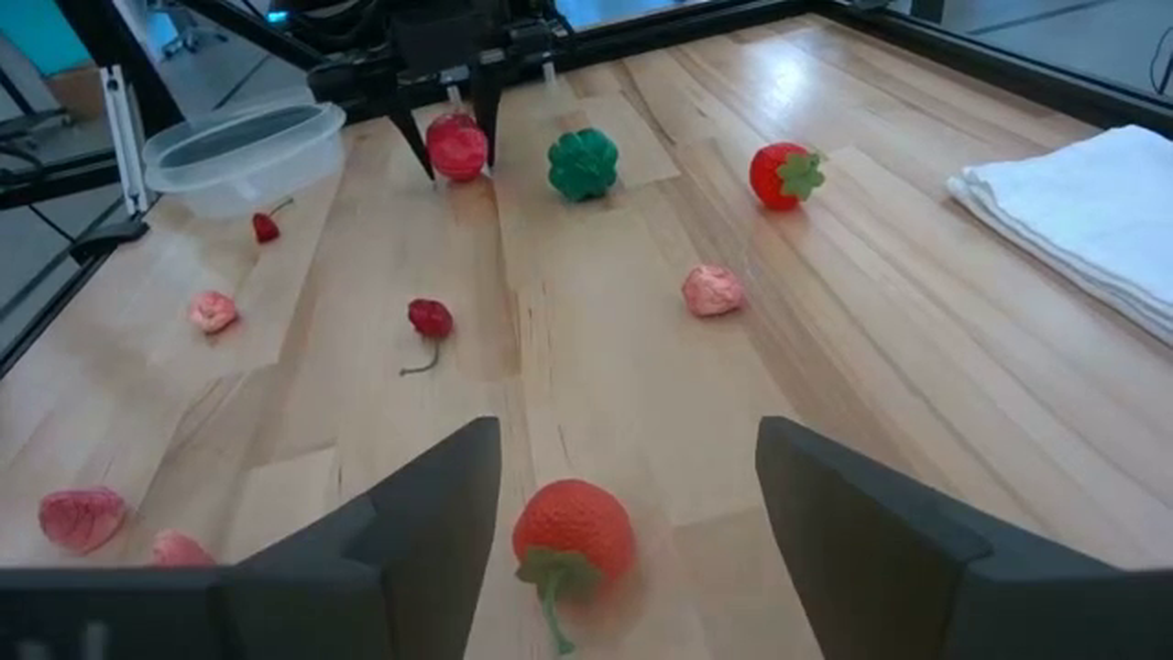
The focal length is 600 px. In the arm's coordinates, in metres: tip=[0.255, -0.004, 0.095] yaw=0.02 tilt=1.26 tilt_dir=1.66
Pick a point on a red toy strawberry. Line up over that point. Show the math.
Red toy strawberry: pixel (572, 532)
Going straight down, the gripper lands: below the image
Gap right in the image ≈ -0.029 m
Gap up in the image ≈ 0.034 m
Image right, in the arm's axes = (cos(yaw), sin(yaw)) = (cos(0.02), sin(0.02)) = (1.000, 0.020)
Image up, in the arm's axes = (-sin(yaw), cos(yaw)) = (-0.020, 1.000)
Move = gap right * image right + gap up * image up = -0.029 * (1.000, 0.020) + 0.034 * (-0.020, 1.000) = (-0.030, 0.033) m
Goal = tip + move = (0.255, -0.004) + (-0.030, 0.033) = (0.225, 0.029) m
Length of the move = sqrt((-0.030)^2 + 0.033^2) = 0.045 m
Lined up already (within 0.02 m)? 0.045 >= 0.02, so no
